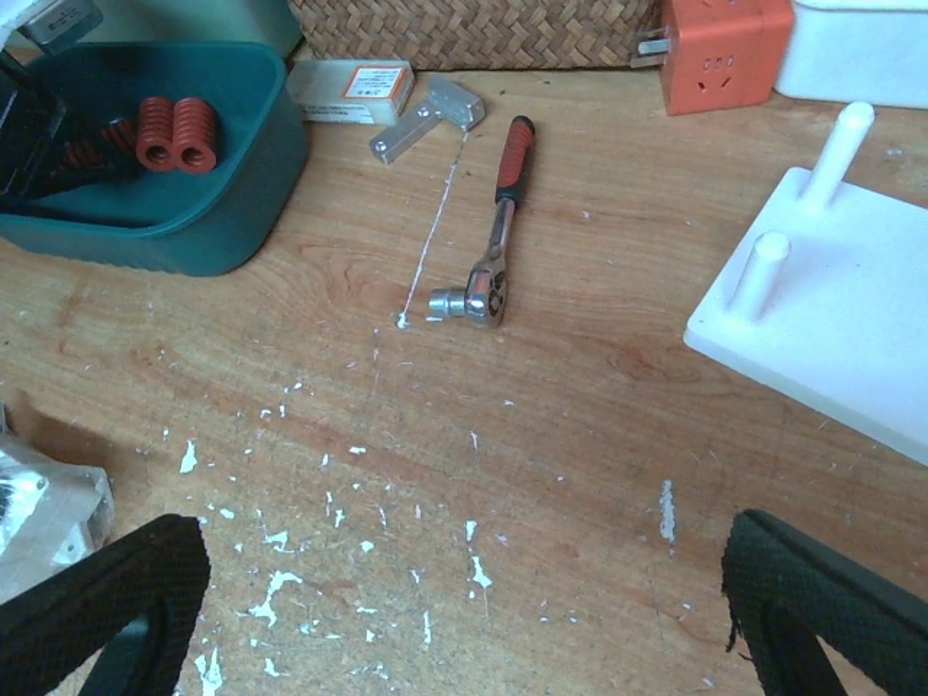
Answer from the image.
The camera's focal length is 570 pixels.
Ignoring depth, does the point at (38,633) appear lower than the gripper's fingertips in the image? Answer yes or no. Yes.
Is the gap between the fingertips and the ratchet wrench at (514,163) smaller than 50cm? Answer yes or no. Yes.
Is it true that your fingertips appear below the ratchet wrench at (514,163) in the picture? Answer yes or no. Yes.
